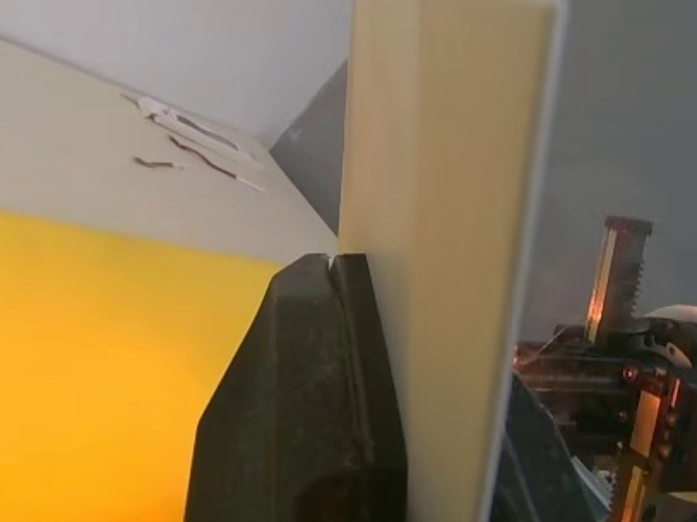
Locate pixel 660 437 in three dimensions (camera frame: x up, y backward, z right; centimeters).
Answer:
(-5.2, -21.1, 9.2)

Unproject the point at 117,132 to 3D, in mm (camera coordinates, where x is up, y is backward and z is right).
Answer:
(123, -622, -222)

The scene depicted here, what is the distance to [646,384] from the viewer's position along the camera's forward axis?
0.214m

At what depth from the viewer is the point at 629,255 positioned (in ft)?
0.755

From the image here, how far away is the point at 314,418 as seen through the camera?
0.062m

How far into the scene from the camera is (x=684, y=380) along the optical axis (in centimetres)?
20.6

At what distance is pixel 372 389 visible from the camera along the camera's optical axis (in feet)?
0.211

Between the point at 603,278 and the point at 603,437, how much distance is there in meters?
0.051

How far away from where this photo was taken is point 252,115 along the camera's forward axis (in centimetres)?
90.6

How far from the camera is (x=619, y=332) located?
0.230m

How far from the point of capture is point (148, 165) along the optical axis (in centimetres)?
61.5

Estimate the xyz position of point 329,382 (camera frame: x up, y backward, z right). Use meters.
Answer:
(-0.011, -0.064, -0.002)

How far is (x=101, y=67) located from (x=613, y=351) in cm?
62.6

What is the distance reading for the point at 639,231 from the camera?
9.03 inches
